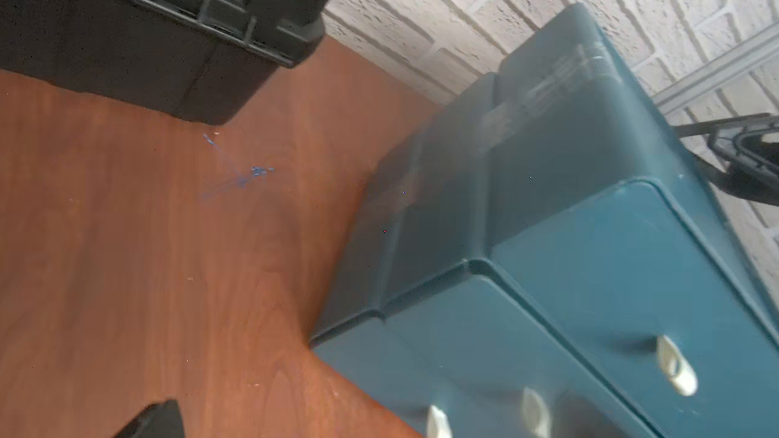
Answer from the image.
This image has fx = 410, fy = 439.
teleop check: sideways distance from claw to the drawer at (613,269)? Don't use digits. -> right four inches
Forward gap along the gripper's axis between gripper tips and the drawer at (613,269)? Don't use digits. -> three inches
